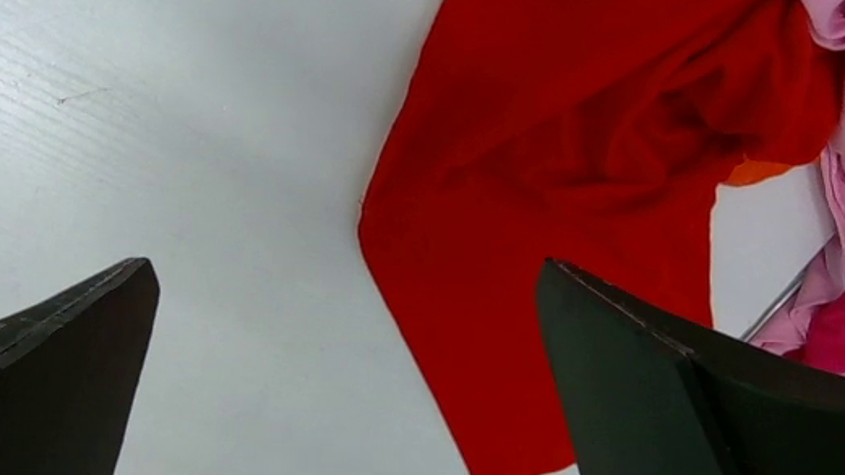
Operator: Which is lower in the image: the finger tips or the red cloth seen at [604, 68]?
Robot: the finger tips
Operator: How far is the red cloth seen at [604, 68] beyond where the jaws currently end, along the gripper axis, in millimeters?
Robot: 120 millimeters
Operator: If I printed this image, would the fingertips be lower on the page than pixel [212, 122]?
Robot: yes
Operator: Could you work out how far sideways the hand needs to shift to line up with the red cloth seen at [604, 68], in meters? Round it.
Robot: 0.10 meters right
